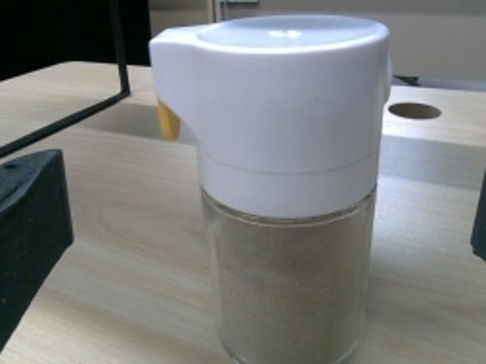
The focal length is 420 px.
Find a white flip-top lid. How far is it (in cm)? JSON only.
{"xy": [272, 81], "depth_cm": 10.1}
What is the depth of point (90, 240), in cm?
24.3
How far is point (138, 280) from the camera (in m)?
0.21
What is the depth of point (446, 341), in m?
0.17
